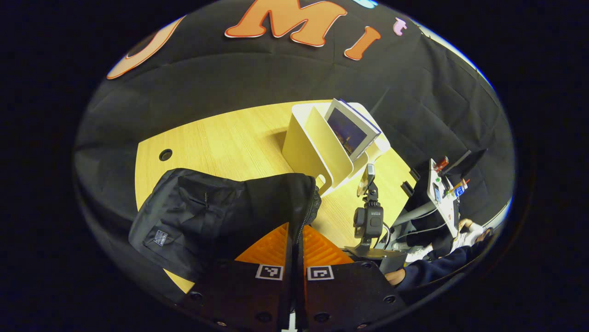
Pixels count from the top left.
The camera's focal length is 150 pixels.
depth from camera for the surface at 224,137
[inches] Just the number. 19.0
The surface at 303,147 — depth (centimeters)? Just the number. 38.2
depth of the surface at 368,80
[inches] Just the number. 27.8
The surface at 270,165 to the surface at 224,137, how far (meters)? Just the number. 0.211
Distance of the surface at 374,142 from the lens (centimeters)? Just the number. 45.3
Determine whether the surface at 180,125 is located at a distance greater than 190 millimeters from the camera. Yep.
